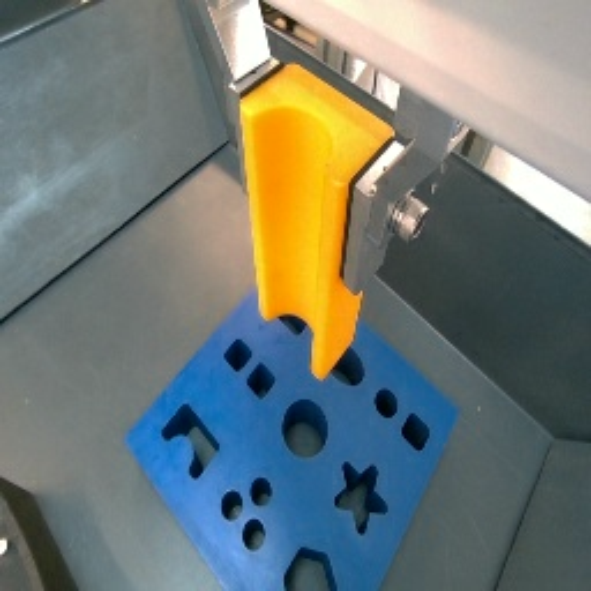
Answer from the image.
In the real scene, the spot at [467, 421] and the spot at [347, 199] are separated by 36 centimeters, point to point.
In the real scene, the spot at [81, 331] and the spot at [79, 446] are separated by 11 centimeters, point to point.
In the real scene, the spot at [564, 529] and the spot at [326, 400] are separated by 22 centimeters, point to point.
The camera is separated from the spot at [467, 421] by 40 centimeters.
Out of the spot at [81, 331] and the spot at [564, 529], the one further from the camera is the spot at [81, 331].
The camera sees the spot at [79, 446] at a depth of 38 centimeters.
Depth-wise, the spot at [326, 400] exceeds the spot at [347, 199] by 24 centimeters.
